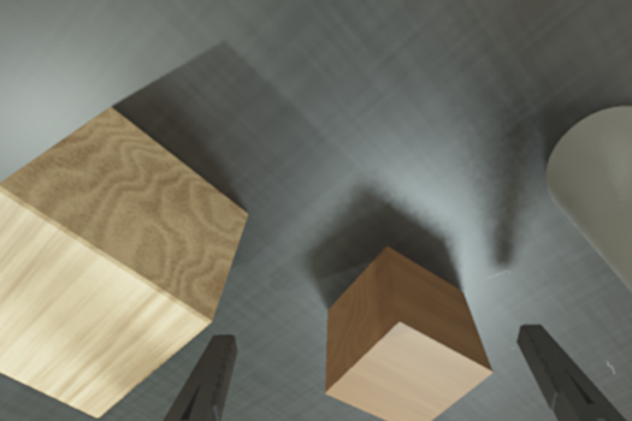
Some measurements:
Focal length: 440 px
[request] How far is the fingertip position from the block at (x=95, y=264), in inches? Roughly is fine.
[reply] 3 in.
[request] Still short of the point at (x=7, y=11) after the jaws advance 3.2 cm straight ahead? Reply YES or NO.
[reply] NO.
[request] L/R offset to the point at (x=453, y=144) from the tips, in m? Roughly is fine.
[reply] 0.02 m to the right.
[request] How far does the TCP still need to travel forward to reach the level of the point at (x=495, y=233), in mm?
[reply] 16 mm.
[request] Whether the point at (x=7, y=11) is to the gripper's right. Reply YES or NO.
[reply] NO.
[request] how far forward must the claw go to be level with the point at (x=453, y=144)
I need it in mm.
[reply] 15 mm.
